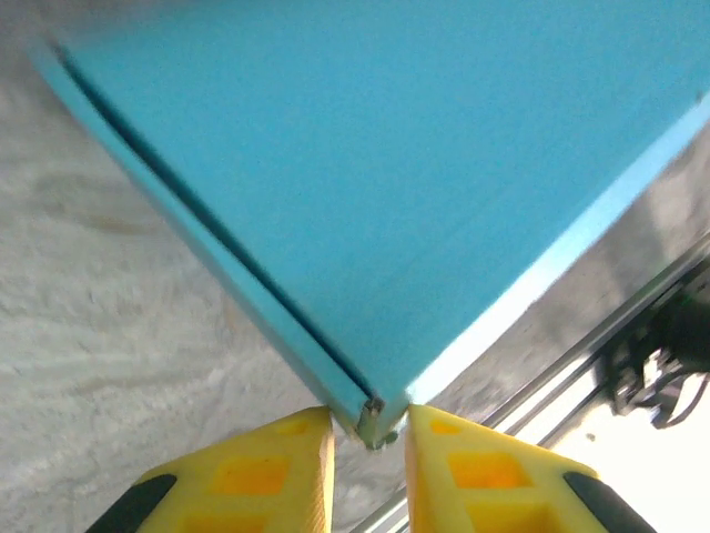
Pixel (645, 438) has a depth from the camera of 39.9 cm.
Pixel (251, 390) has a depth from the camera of 18.3 cm.
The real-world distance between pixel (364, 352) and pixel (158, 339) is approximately 11.2 cm.
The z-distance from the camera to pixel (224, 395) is 17.7 cm.
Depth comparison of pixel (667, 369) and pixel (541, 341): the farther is pixel (667, 369).
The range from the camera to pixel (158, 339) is 16.0 cm.
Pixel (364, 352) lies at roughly 7.8 cm from the camera.
